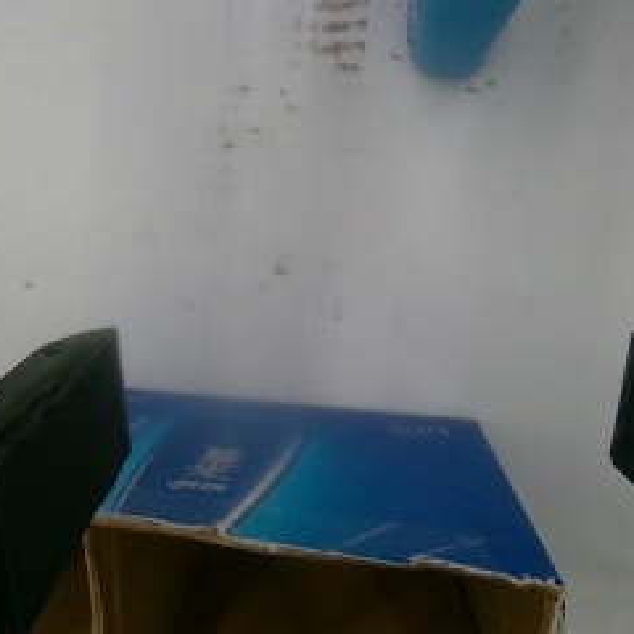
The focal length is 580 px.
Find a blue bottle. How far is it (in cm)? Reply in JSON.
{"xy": [453, 59], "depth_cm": 29.4}
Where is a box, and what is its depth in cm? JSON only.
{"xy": [297, 519], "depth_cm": 19.4}
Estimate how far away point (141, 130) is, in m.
0.328
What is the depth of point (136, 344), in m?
0.344
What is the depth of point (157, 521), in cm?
18.5
